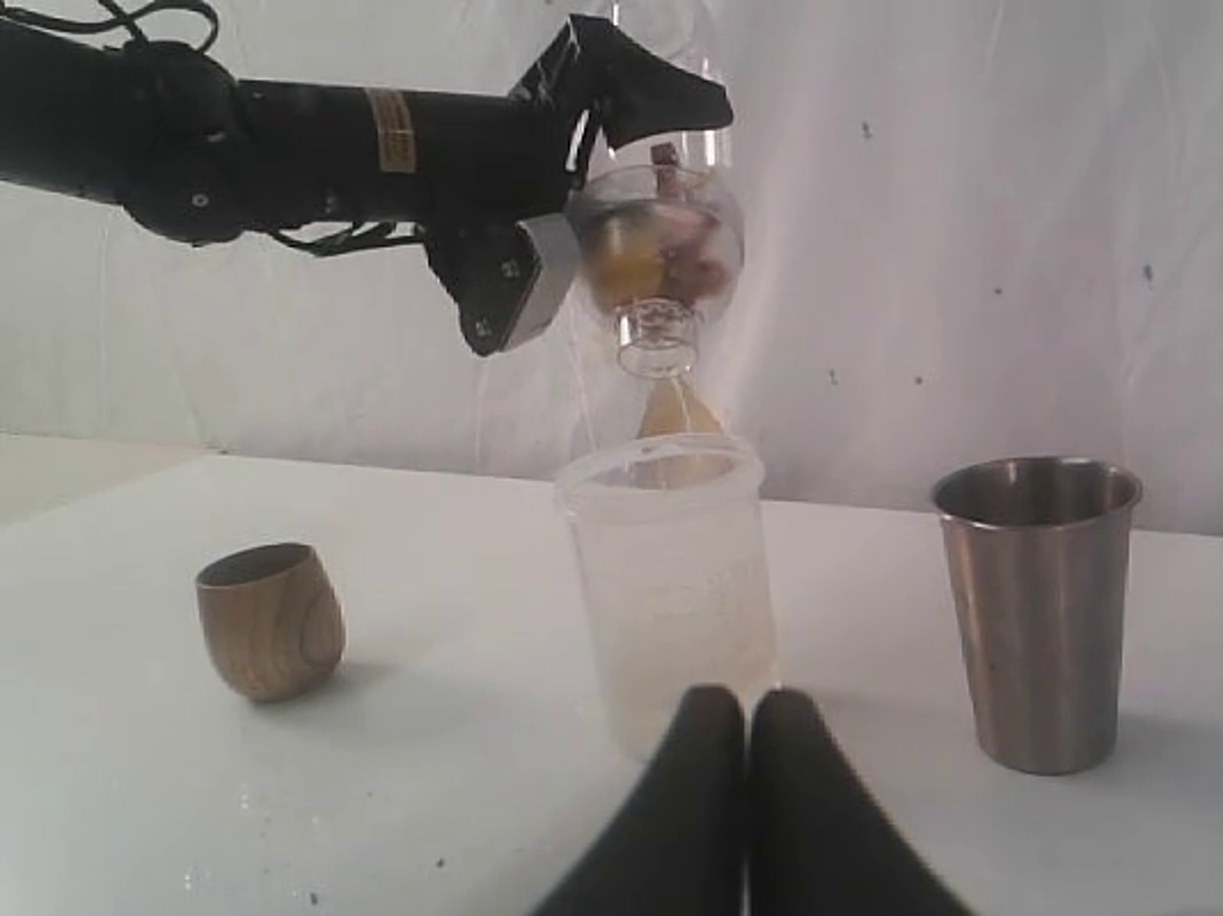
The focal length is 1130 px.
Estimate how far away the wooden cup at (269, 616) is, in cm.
70.6
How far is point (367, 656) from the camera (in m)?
0.74
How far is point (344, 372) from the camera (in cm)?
118.9
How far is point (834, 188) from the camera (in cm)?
81.9
